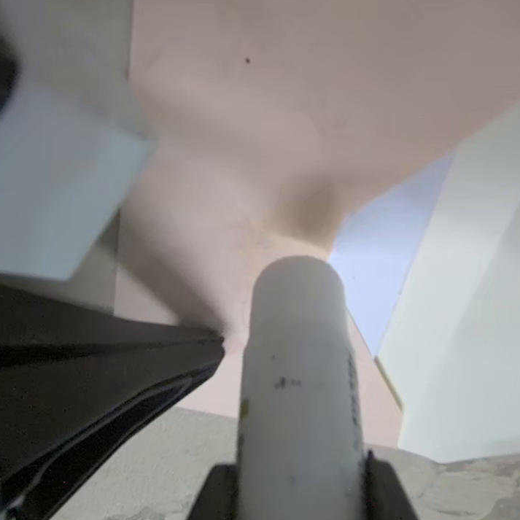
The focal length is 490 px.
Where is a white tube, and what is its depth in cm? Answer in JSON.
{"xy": [300, 510], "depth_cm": 7.7}
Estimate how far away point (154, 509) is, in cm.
21.4
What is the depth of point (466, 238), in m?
0.147
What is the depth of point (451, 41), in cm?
12.1
